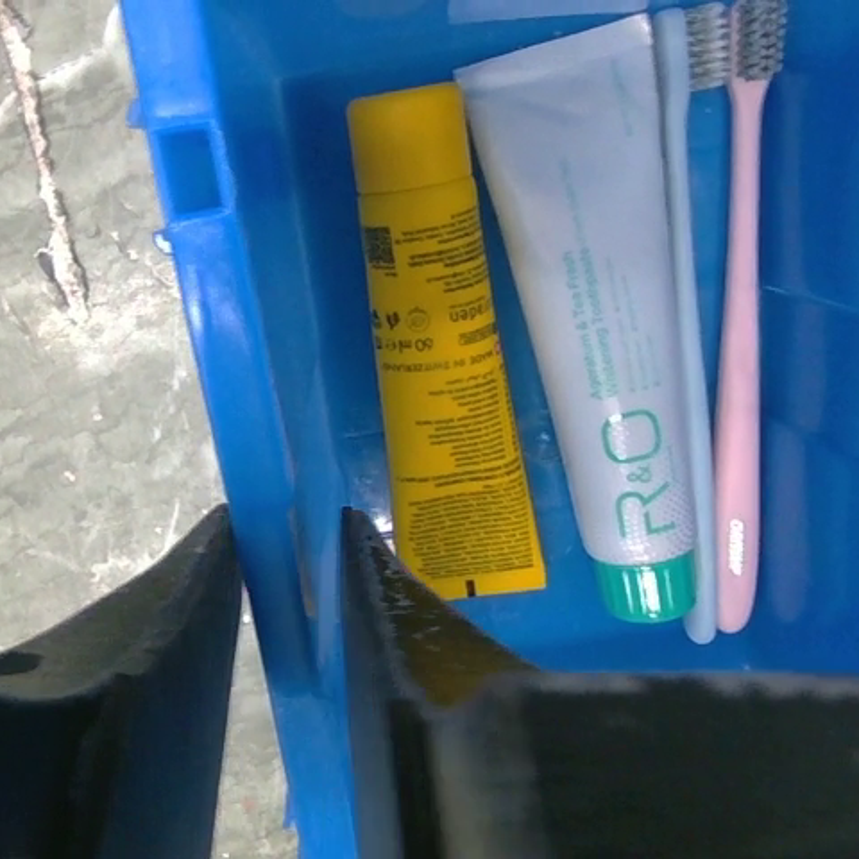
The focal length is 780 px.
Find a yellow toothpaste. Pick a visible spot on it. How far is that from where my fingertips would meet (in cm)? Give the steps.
Where the fingertips would meet: at (291, 525), depth ≈ 14.9 cm
Yellow toothpaste: at (446, 339), depth ≈ 20.0 cm
Ahead = object depth − fingertip depth = 20.0 − 14.9 = 5.1 cm
Right of the fingertips ≈ 3.8 cm
Down from the fingertips ≈ -4.2 cm
Straight-line distance = √(ahead² + right² + down²) = √(5.1² + 3.8² + (-4.2)²) = 7.6 cm
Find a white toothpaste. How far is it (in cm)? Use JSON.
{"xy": [580, 287], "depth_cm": 20.1}
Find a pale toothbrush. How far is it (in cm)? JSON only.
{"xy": [689, 328], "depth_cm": 20.6}
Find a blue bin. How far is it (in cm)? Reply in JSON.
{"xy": [233, 357], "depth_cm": 11.7}
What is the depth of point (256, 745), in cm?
27.6
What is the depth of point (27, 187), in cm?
21.7
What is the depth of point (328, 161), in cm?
20.5
